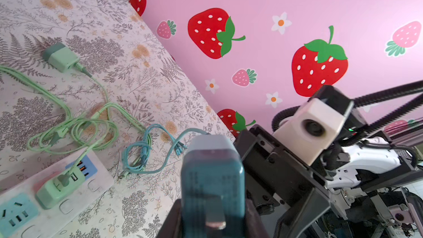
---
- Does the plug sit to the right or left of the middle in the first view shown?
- Left.
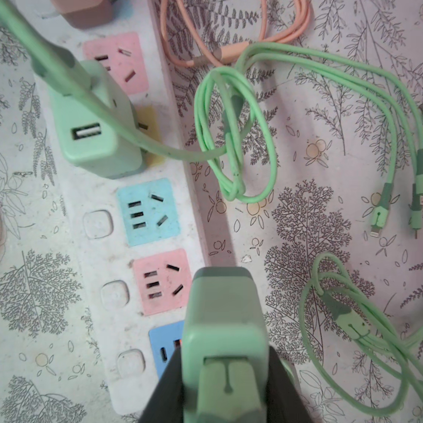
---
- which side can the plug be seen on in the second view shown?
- Left.
